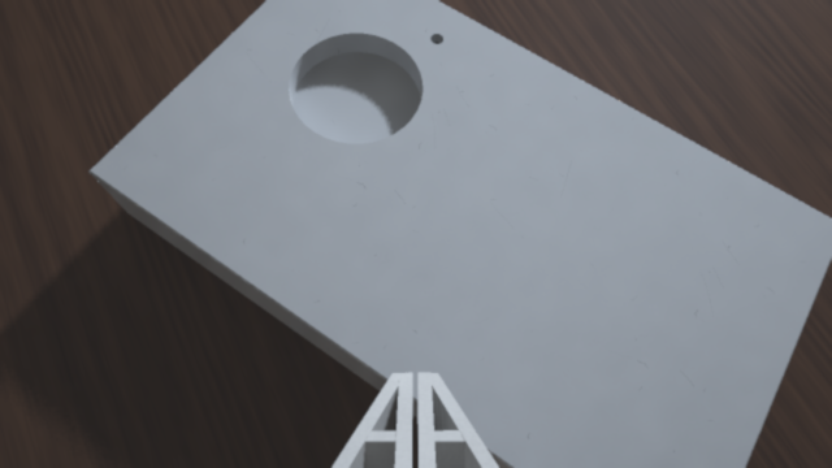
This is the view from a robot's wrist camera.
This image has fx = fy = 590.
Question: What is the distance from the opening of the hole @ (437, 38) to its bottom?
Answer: approximately 0.004 meters

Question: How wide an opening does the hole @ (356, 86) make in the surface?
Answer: approximately 0.041 meters

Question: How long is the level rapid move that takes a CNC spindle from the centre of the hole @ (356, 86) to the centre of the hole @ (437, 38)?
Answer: approximately 0.032 meters

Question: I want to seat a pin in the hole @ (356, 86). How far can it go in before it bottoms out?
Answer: approximately 0.009 meters

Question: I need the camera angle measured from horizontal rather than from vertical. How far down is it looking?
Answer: approximately 67°

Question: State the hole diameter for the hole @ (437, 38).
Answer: approximately 0.004 meters

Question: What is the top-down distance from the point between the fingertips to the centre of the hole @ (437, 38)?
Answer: approximately 0.115 meters

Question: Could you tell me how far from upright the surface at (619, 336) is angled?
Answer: approximately 90°

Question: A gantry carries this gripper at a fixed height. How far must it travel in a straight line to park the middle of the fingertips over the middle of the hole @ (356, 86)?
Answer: approximately 0.097 meters

